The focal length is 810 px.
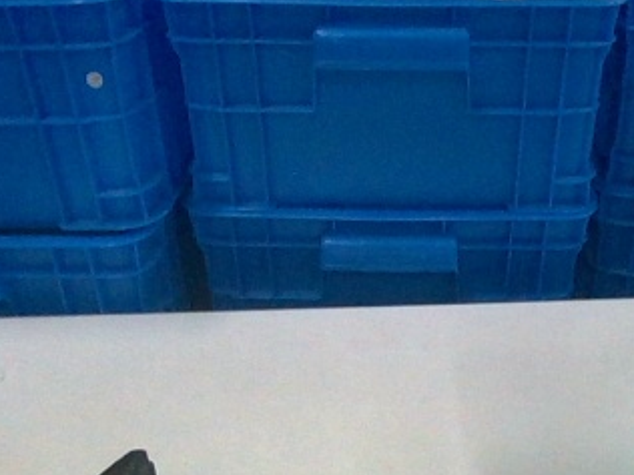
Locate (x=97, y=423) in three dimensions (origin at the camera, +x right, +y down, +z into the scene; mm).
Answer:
(-128, 112, 497)

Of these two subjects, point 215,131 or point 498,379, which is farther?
point 215,131

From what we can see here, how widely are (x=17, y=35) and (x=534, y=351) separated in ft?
1.250

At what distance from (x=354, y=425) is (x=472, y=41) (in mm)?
263

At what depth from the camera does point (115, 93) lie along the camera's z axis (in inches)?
21.50

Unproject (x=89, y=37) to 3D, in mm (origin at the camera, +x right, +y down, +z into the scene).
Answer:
(-138, -122, 529)

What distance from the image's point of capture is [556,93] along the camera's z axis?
558mm

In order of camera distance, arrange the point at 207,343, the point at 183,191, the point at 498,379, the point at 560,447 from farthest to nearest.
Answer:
the point at 183,191
the point at 207,343
the point at 498,379
the point at 560,447

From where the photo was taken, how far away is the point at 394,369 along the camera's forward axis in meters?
0.521

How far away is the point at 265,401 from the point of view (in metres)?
0.502

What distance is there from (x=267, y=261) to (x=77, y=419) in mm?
194

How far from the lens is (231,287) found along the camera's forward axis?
25.74 inches

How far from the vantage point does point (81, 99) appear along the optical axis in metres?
0.548

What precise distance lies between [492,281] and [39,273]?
1.087 ft

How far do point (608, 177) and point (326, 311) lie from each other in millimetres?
248

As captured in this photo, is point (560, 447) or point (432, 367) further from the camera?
point (432, 367)

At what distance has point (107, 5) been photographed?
522 mm

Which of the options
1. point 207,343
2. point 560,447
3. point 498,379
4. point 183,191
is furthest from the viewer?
point 183,191

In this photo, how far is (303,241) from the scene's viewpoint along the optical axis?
623 mm

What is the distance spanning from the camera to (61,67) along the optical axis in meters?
0.538

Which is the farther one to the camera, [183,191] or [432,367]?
[183,191]

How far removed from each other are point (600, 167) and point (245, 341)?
1.024 feet

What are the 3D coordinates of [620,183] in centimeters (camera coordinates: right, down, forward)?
(24.0, -4.3, 62.4)
